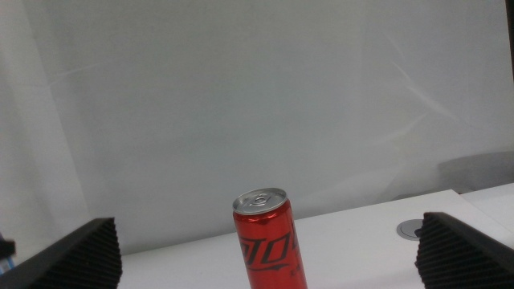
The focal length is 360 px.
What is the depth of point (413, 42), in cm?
56.6
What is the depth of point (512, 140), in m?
0.629
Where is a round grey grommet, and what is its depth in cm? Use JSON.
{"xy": [409, 228], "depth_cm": 50.4}
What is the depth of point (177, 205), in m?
0.605
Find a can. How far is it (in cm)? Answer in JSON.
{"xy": [263, 213], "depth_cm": 30.1}
